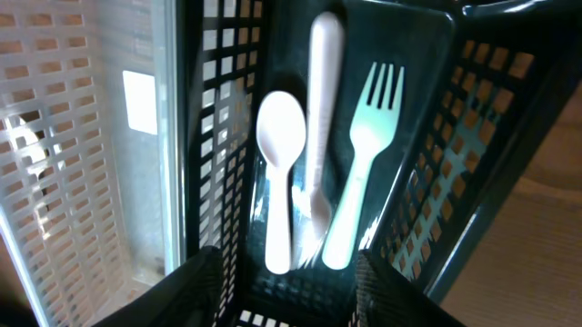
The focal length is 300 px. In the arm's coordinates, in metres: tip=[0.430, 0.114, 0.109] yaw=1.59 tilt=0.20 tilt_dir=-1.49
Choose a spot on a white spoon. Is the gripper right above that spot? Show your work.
White spoon: at (282, 133)
Spot straight below the gripper: (322, 145)
Gap right in the image ≈ -0.027 m
Gap up in the image ≈ 0.006 m
Image right, in the arm's axes = (cos(yaw), sin(yaw)) = (cos(1.59), sin(1.59)) = (-0.019, 1.000)
Image up, in the arm's axes = (-sin(yaw), cos(yaw)) = (-1.000, -0.019)
Move = gap right × image right + gap up × image up = -0.027 × (-0.019, 1.000) + 0.006 × (-1.000, -0.019) = (-0.005, -0.027) m
Goal = tip + move = (0.430, 0.114) + (-0.005, -0.027) = (0.425, 0.087) m
Distance to move = √((-0.005)² + (-0.027)²) = 0.027 m
Lined up (within 0.02 m)? 0.027 ≥ 0.02, so no
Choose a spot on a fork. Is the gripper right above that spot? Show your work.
Fork: at (375, 123)
Spot straight below the gripper: (322, 145)
Gap right in the image ≈ 0.030 m
Gap up in the image ≈ 0.019 m
Image right, in the arm's axes = (cos(yaw), sin(yaw)) = (cos(1.59), sin(1.59)) = (-0.019, 1.000)
Image up, in the arm's axes = (-sin(yaw), cos(yaw)) = (-1.000, -0.019)
Move = gap right × image right + gap up × image up = 0.030 × (-0.019, 1.000) + 0.019 × (-1.000, -0.019) = (-0.020, 0.030) m
Goal = tip + move = (0.430, 0.114) + (-0.020, 0.030) = (0.410, 0.144) m
Distance to move = √((-0.020)² + 0.030²) = 0.036 m
Lined up (within 0.02 m)? 0.036 ≥ 0.02, so no
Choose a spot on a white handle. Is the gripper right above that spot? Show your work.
White handle: at (277, 245)
Spot straight below the gripper: (322, 145)
Gap right in the image ≈ -0.030 m
Gap up in the image ≈ -0.088 m
Image right, in the arm's axes = (cos(yaw), sin(yaw)) = (cos(1.59), sin(1.59)) = (-0.019, 1.000)
Image up, in the arm's axes = (-sin(yaw), cos(yaw)) = (-1.000, -0.019)
Move = gap right × image right + gap up × image up = -0.030 × (-0.019, 1.000) + (-0.088) × (-1.000, -0.019) = (0.089, -0.028) m
Goal = tip + move = (0.430, 0.114) + (0.089, -0.028) = (0.519, 0.086) m
Distance to move = √(0.089² + (-0.028)²) = 0.093 m
Lined up (within 0.02 m)? 0.093 ≥ 0.02, so no
